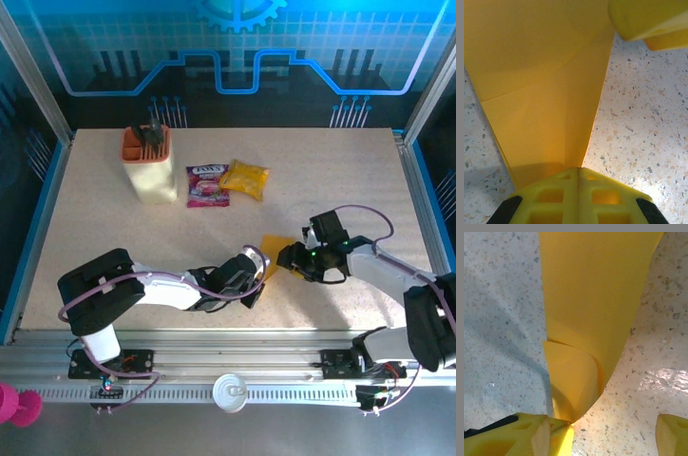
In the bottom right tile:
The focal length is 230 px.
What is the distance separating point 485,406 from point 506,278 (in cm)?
19.3

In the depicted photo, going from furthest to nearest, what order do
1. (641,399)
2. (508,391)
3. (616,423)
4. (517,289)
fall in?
(508,391) → (517,289) → (616,423) → (641,399)

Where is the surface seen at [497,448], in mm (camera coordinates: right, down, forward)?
(-26, 35, 77)

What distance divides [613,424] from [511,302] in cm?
12.2

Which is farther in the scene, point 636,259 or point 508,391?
point 508,391

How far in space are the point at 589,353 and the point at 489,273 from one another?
0.379 feet

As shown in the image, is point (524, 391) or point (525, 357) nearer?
point (525, 357)

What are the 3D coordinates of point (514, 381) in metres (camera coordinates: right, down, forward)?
(-0.059, 0.037, 0.227)

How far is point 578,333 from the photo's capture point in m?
0.142

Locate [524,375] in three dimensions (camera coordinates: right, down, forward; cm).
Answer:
(-4.7, 2.8, 21.1)

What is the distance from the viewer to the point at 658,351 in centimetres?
11.2

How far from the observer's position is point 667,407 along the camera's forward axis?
0.391 ft

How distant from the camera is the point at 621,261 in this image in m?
0.108

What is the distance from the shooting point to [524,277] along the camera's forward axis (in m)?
0.165

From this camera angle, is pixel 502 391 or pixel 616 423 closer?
pixel 616 423

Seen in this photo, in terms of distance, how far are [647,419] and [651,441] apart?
16mm

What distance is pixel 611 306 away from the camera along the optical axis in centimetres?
12.0

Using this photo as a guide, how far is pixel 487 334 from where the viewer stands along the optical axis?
0.233m

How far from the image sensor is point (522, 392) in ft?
0.738

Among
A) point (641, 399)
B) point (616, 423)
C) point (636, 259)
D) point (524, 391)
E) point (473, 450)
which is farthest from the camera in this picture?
point (524, 391)

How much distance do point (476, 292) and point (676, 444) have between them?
21.2cm

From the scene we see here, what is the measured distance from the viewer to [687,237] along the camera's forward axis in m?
0.087

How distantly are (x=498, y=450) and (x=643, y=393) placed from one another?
8.2cm
